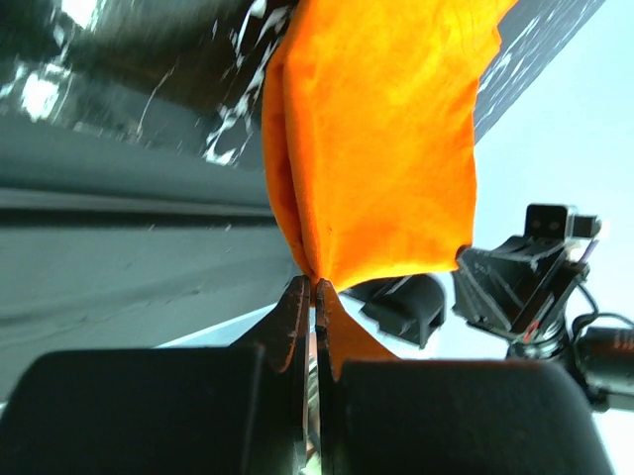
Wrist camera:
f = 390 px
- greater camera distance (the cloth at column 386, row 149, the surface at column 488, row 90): surface at column 488, row 90
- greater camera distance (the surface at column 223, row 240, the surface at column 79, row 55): surface at column 223, row 240
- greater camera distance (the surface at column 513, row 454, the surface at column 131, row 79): surface at column 131, row 79
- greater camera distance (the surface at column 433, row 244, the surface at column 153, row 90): surface at column 433, row 244
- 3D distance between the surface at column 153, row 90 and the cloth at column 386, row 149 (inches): 5
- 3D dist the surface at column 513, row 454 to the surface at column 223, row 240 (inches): 9
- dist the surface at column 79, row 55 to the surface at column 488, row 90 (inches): 19
